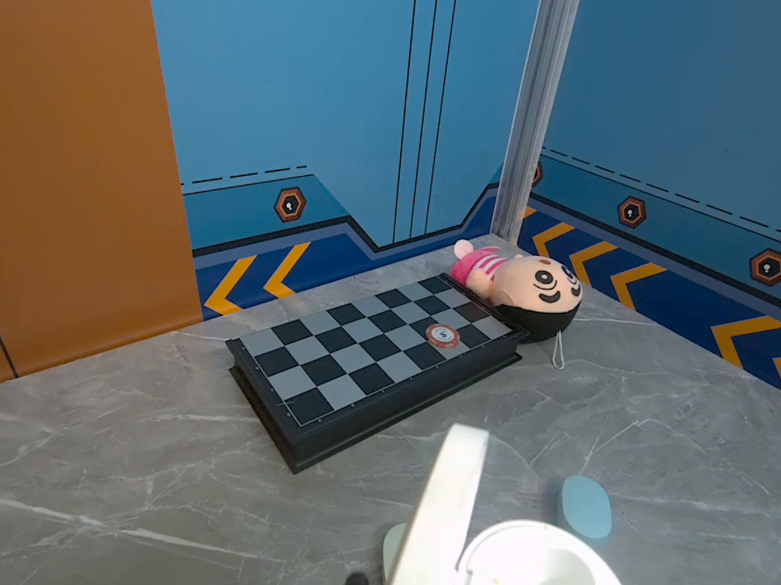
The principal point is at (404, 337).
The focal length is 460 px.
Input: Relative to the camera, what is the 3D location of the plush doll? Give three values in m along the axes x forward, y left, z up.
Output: (0.564, -0.170, 0.058)
